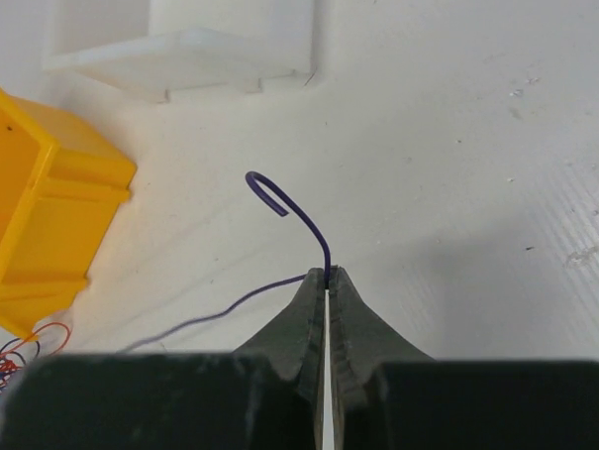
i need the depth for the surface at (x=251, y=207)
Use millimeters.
309 millimeters
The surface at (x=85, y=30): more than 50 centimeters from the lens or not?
no
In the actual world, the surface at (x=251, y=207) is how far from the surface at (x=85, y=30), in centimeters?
19.0 centimeters
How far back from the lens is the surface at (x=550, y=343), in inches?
8.4 inches
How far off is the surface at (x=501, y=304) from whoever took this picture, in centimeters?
22.6 centimeters
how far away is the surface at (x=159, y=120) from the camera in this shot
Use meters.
0.357 meters
